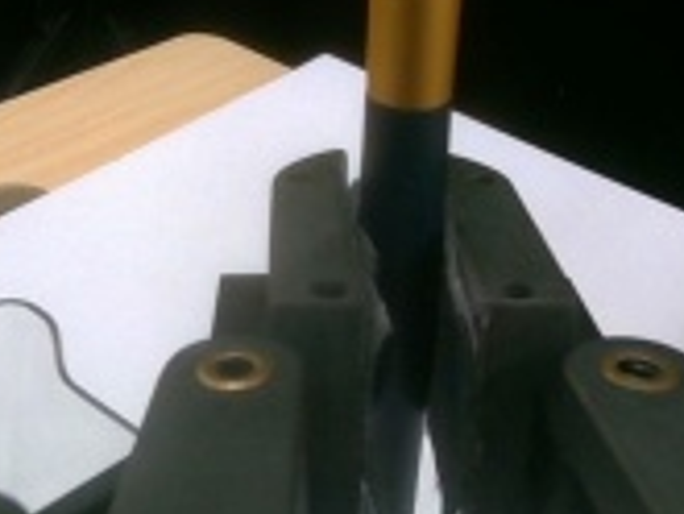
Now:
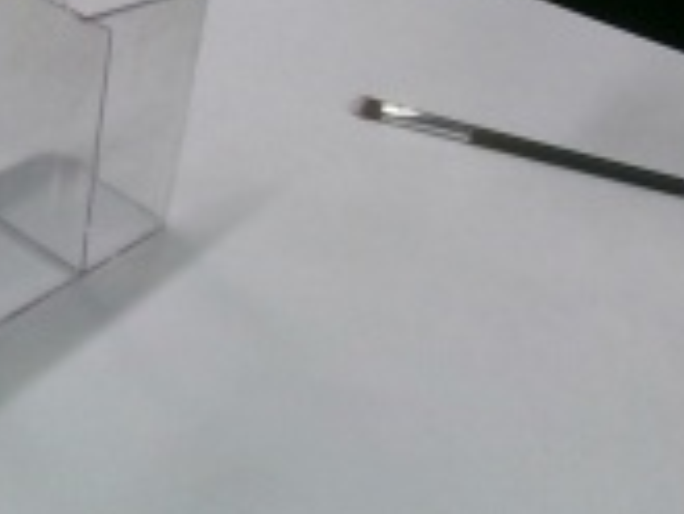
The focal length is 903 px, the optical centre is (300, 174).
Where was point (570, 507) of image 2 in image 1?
out of view
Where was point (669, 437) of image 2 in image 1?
out of view
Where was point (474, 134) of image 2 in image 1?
hidden
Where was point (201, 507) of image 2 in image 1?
out of view
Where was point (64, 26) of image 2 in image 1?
out of view
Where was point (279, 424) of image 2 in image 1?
out of view
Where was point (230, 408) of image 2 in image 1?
out of view
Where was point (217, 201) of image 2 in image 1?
out of view
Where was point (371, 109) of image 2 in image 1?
hidden
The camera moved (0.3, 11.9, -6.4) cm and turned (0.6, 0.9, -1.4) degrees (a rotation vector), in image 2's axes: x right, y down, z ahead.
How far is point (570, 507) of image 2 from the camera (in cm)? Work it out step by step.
Same point in image 1: out of view, so can't triangulate
Depth by eye: about 23.1 cm
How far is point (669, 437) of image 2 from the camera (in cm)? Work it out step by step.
Same point in image 1: out of view, so can't triangulate
Depth by eye: about 26.3 cm
